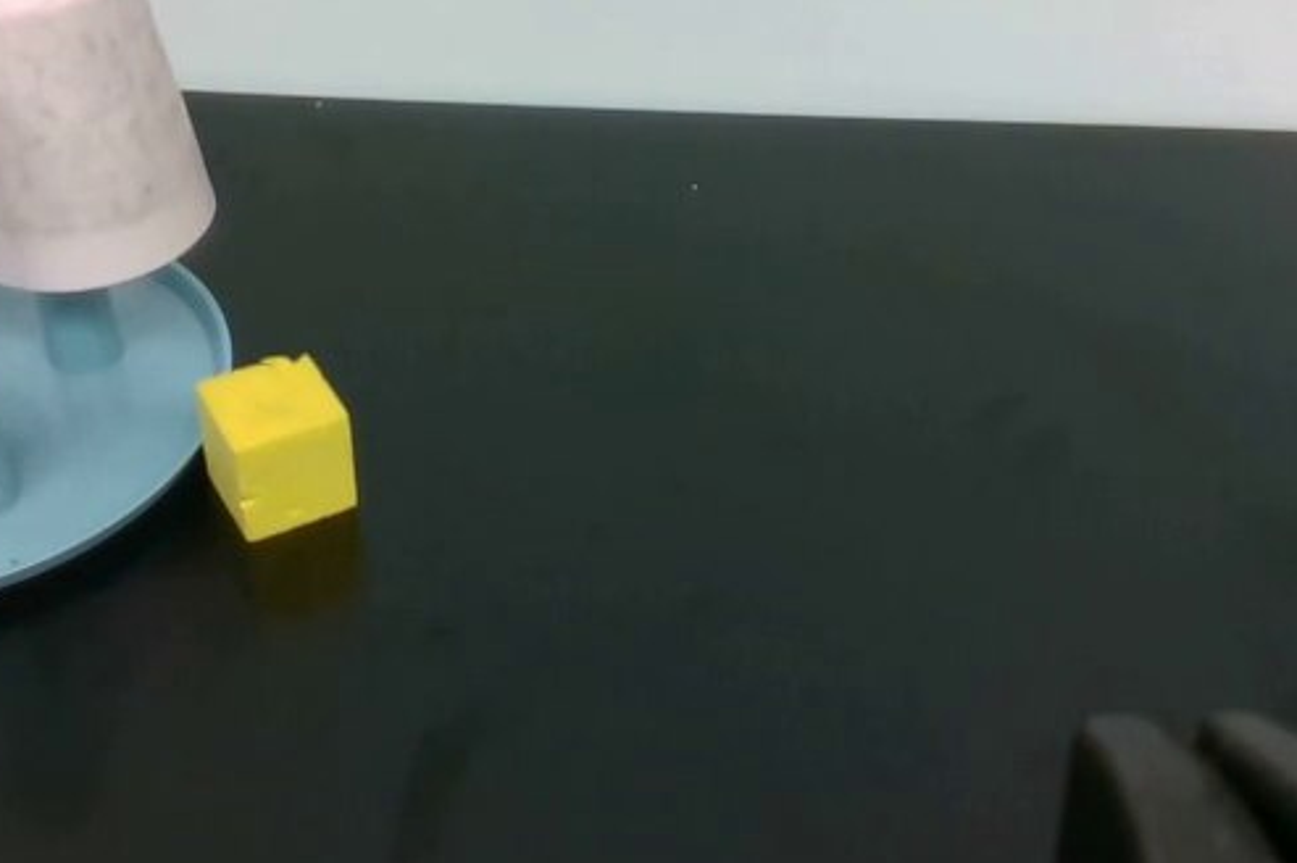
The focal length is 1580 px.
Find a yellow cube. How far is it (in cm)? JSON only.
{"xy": [277, 430], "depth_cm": 38.2}
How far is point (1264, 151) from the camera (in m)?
0.54
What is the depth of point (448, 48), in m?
0.55
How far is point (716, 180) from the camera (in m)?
0.52
